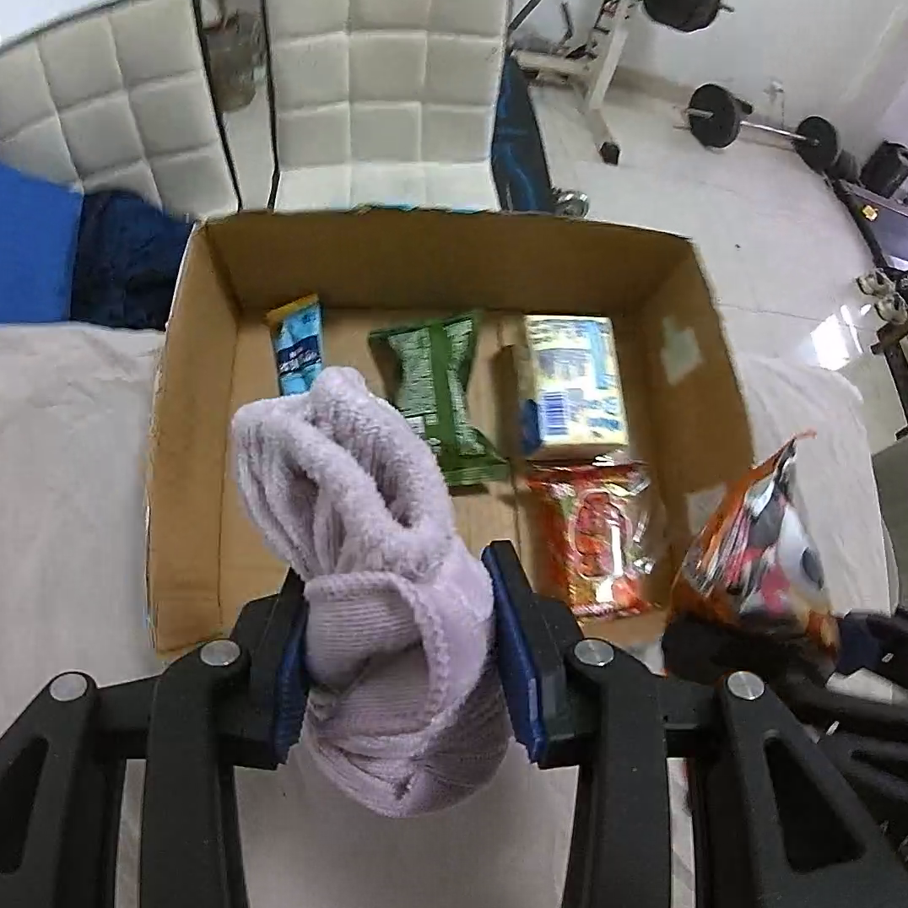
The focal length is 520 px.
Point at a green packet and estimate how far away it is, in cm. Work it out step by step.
Pixel: (433, 353)
Edge pixels: (423, 323), (454, 486)
Size in pixels = √((454 − 423)² + (486 − 323)²) = 166 px
Actual size ≈ 11.3 cm
Distance = focal length × actual size / size in pixels = 520 × 11.3 / 166 = 35.4 cm
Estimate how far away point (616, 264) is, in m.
0.34
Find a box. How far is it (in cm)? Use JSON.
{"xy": [564, 360], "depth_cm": 33.9}
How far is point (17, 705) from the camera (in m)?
0.26
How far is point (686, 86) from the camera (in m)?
1.73
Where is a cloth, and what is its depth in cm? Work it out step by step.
Pixel: (339, 486)
Edge pixels: (310, 607), (479, 563)
Size in pixels = √((479 − 310)² + (607 − 563)²) = 175 px
Actual size ≈ 3.4 cm
Distance = focal length × actual size / size in pixels = 520 × 3.4 / 175 = 10.1 cm
